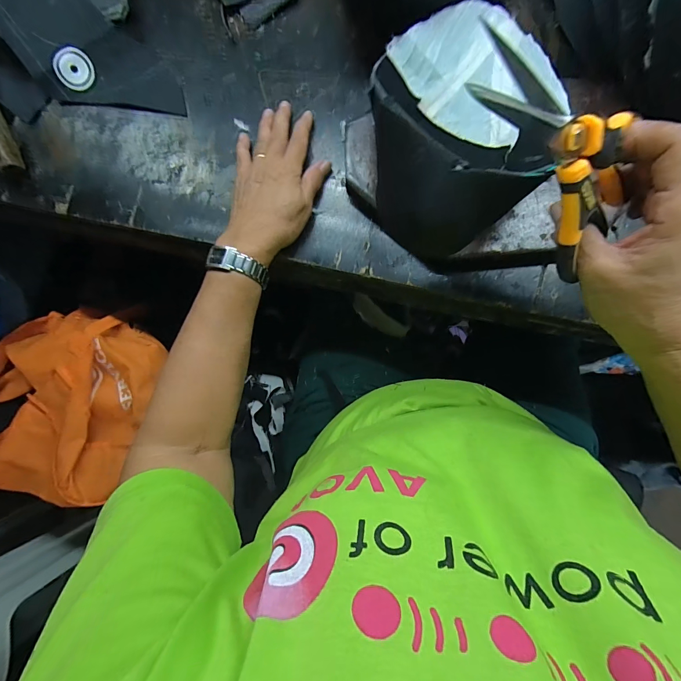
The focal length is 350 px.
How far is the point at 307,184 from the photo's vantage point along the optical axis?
0.35 metres

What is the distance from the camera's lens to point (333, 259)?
364 mm

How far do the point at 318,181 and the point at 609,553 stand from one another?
368 mm

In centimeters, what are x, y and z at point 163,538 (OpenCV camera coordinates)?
(-10.8, 12.1, 21.3)

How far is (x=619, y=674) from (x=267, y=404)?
48.4 cm

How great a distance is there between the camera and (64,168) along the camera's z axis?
0.41 meters

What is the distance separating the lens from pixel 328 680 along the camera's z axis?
0.459 ft

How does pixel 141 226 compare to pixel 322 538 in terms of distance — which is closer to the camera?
pixel 322 538

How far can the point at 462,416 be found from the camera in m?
0.33

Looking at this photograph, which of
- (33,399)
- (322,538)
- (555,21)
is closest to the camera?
(322,538)

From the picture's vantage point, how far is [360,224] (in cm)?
36.9

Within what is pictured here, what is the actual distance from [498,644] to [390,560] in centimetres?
5.6

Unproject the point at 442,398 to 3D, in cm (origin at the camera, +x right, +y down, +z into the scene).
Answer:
(10.9, 6.2, 37.2)

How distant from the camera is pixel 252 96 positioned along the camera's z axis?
1.281ft

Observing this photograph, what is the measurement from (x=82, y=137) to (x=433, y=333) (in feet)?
2.96

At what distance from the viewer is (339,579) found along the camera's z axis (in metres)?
0.17

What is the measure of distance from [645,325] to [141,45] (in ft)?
1.86

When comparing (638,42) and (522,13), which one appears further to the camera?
(522,13)

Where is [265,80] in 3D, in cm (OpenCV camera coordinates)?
(-8.4, -29.2, 39.1)

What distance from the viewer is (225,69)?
0.40 m

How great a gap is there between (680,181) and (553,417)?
328 mm

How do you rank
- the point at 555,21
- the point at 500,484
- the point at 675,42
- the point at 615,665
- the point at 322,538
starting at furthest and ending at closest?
the point at 555,21 > the point at 675,42 > the point at 500,484 > the point at 322,538 > the point at 615,665

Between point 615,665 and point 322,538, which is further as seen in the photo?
point 322,538
